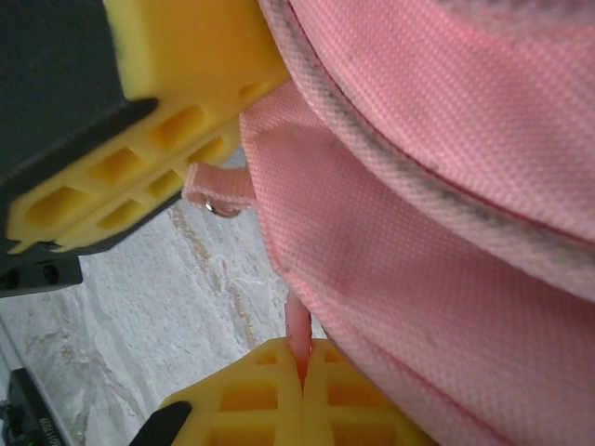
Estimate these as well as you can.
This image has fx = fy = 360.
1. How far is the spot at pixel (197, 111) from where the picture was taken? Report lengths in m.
Roughly 0.062m.
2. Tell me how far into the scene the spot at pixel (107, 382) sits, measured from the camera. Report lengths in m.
Close to 0.232m.
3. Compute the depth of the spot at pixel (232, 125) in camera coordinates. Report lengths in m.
About 0.075m.
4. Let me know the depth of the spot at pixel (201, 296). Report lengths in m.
Approximately 0.172m.
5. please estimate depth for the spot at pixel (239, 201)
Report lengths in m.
The spot at pixel (239, 201) sits about 0.072m away.
